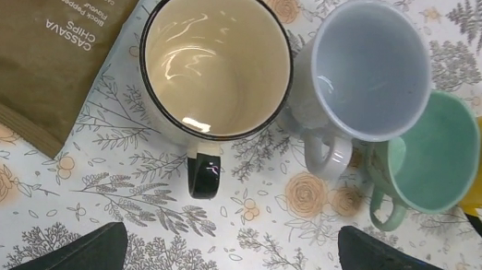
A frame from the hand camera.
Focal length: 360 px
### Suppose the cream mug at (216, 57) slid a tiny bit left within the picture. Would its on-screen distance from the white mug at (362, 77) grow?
yes

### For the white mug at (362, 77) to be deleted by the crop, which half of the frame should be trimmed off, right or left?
right

